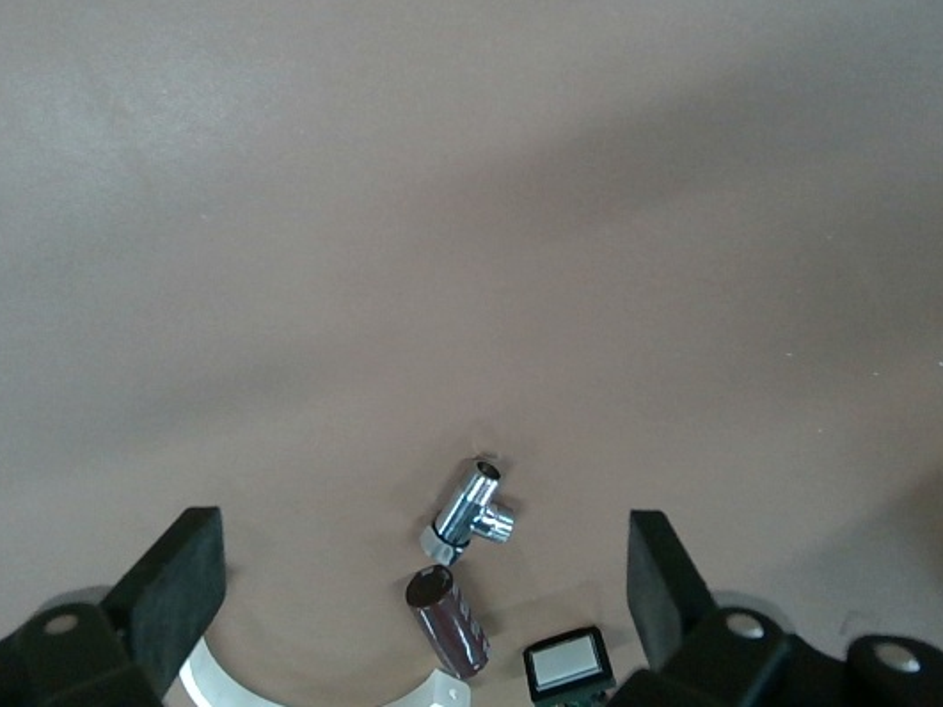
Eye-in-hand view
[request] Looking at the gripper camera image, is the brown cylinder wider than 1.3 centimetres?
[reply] yes
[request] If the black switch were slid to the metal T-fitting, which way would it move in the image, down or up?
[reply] up
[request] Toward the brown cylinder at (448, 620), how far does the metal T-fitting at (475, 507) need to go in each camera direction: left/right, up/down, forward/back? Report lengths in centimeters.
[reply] 1.5 centimetres to the left, 7.1 centimetres down, 1.9 centimetres forward
